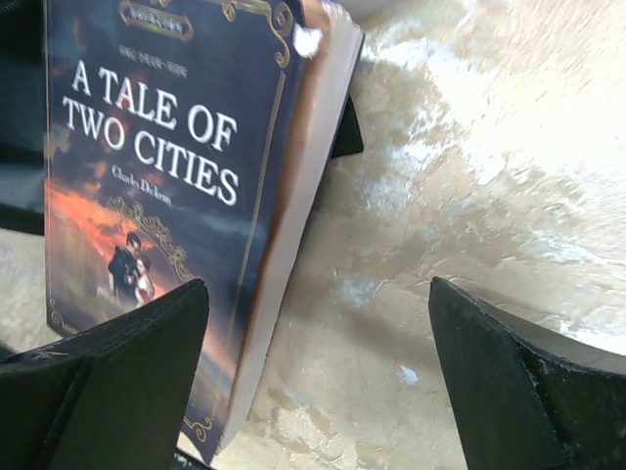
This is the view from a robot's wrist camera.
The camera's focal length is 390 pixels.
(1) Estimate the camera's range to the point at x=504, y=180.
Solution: 16 cm
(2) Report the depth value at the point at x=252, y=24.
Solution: 13 cm
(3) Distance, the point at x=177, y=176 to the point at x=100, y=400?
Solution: 11 cm
